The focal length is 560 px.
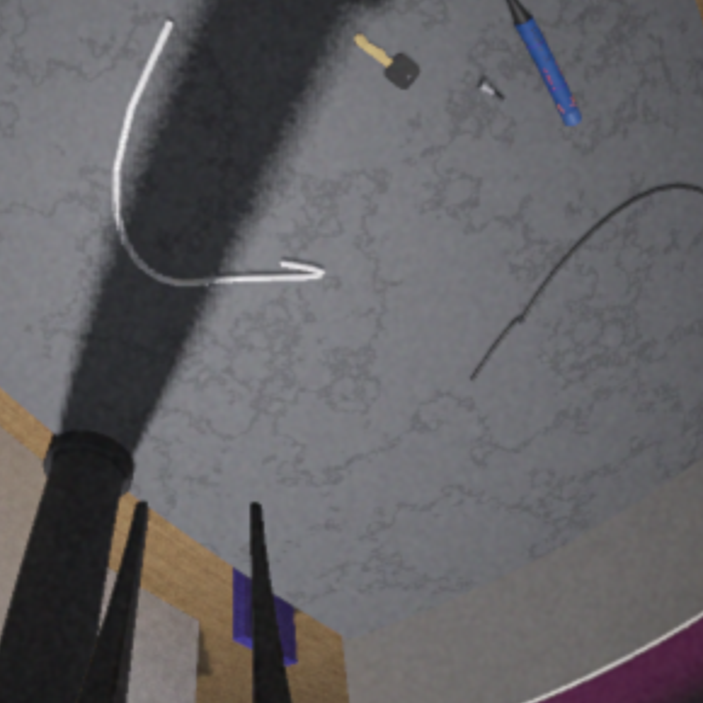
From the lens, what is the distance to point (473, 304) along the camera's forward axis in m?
0.470

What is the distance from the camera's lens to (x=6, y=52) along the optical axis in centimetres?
28.0

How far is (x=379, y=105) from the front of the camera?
35.8 cm

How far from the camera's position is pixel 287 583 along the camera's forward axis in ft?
2.245

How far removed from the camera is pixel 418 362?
496 mm

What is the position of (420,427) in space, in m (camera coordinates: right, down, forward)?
(0.068, 0.074, 0.546)

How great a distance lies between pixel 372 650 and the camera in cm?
78.8

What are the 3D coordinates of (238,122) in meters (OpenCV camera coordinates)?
(-0.071, -0.152, 0.346)

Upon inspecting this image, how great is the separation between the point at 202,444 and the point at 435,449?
23.2 cm

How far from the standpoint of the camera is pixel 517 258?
1.482 feet

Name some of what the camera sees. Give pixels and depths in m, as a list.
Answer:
- marker (544, 59): 0.343 m
- key (393, 64): 0.339 m

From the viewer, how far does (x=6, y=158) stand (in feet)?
1.058
